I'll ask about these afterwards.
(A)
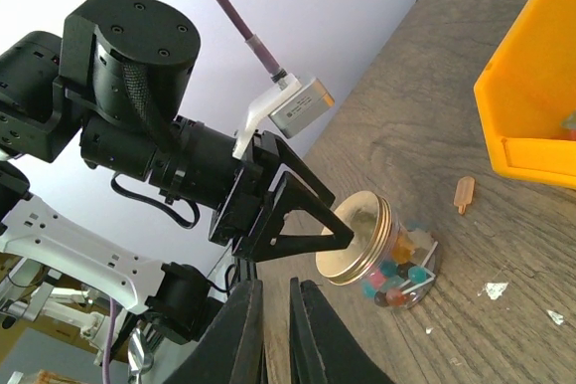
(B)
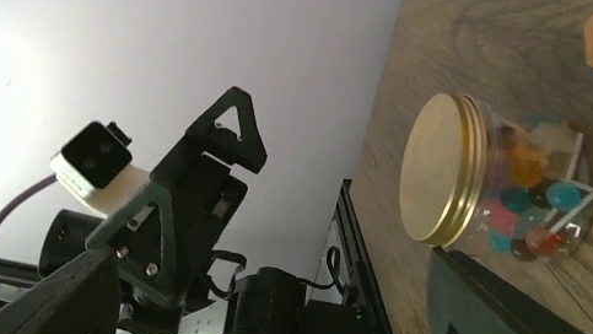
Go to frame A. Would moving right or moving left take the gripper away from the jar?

left

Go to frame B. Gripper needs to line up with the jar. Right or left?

right

